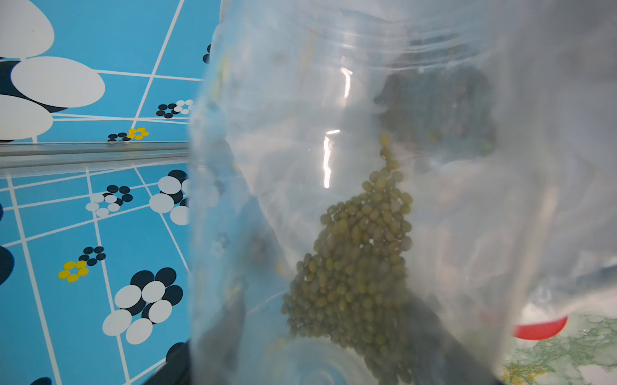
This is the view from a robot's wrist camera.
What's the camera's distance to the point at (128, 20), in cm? Looking through the camera, the point at (128, 20) is about 30.5 centimetres away.
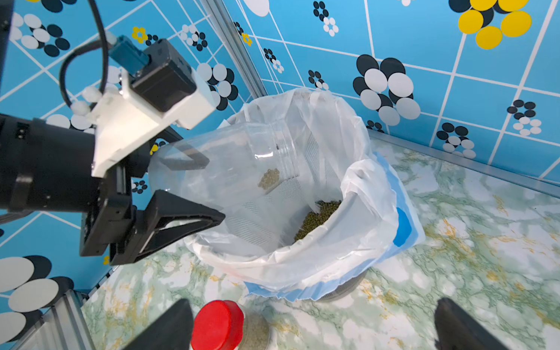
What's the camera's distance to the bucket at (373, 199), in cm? Looking through the camera, the bucket at (373, 199) is about 22.8 centimetres away.
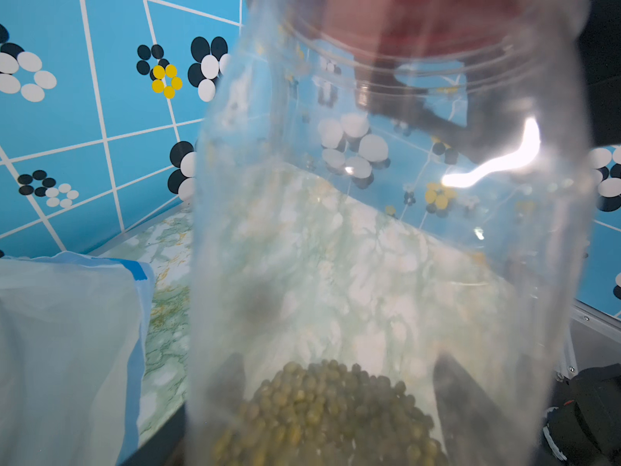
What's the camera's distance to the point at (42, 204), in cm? Looking through the camera, the point at (42, 204) is about 42.8 centimetres away.
